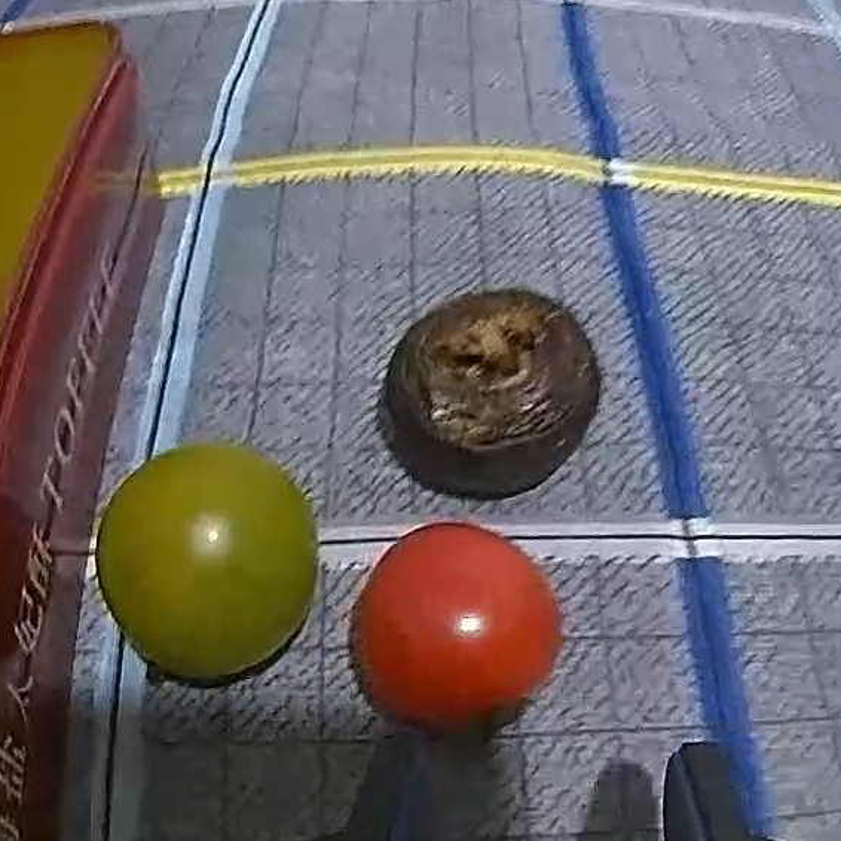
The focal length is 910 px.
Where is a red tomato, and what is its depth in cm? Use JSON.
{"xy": [452, 632], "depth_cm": 12.8}
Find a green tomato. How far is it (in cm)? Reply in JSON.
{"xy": [205, 550], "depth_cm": 12.5}
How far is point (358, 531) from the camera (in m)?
0.16
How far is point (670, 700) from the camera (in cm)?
15.2
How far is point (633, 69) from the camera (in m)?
0.26
